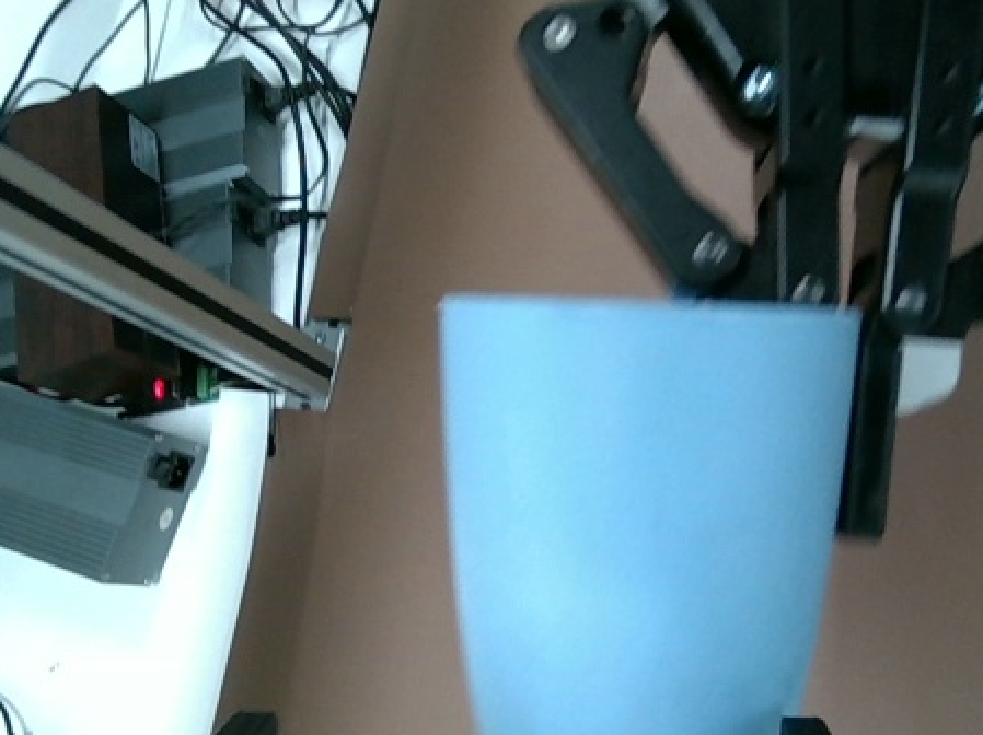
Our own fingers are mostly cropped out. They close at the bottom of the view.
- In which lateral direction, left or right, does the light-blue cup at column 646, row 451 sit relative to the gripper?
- Right
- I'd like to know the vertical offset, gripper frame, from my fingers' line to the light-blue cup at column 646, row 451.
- 0.06 m up
